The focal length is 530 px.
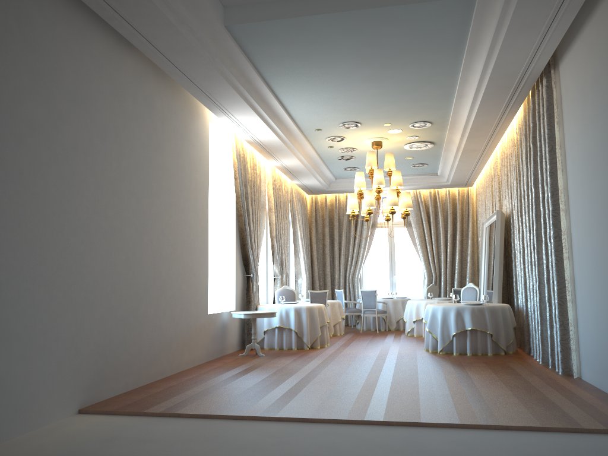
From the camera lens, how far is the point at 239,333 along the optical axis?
10258 millimetres

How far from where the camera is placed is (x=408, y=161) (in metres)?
13.4

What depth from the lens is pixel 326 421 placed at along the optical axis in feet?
15.7

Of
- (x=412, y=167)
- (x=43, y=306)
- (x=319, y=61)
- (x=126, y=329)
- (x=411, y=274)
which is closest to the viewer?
(x=43, y=306)

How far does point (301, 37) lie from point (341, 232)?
10215 mm

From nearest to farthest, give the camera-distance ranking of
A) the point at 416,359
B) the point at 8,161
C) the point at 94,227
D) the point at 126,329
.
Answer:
the point at 8,161, the point at 94,227, the point at 126,329, the point at 416,359

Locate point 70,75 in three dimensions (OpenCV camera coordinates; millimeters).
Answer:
(-2380, -1557, 5363)

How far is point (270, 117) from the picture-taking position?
9212 mm

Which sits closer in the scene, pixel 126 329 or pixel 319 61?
pixel 126 329

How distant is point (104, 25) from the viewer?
19.7ft

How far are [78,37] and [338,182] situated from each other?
34.9 ft

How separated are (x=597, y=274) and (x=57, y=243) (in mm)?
5754

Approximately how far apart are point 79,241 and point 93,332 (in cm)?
99

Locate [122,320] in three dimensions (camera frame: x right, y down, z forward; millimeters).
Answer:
(-2125, 1085, 6147)

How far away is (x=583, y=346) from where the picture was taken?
6.51 metres

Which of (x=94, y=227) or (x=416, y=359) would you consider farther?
(x=416, y=359)

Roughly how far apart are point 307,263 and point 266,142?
19.8 feet

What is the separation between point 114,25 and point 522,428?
569 cm

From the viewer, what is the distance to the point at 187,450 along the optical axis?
4.04 m

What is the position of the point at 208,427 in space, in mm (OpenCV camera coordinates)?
(-853, 1784, 4715)

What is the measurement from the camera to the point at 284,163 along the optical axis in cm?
1228

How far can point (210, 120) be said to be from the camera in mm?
9141

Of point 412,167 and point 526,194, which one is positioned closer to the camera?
point 526,194
